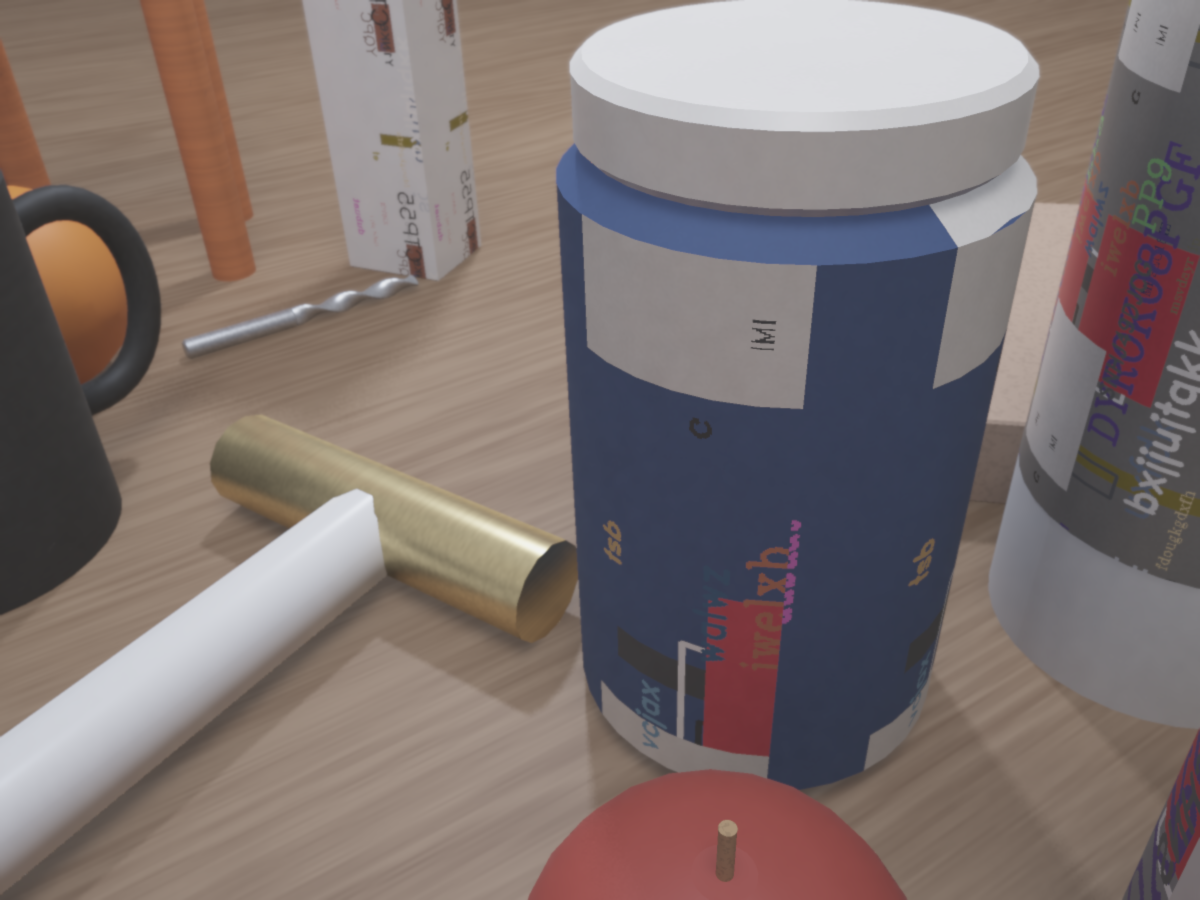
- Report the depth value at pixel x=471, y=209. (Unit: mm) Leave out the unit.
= 445
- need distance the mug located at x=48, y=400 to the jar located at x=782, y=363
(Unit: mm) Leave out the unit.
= 204
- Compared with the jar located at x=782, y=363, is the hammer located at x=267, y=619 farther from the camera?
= Yes.
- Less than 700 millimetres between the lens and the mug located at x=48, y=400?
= Yes.
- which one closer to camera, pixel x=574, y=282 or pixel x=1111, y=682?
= pixel x=574, y=282
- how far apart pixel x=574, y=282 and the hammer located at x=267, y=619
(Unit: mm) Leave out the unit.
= 118
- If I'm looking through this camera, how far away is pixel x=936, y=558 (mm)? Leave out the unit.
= 193
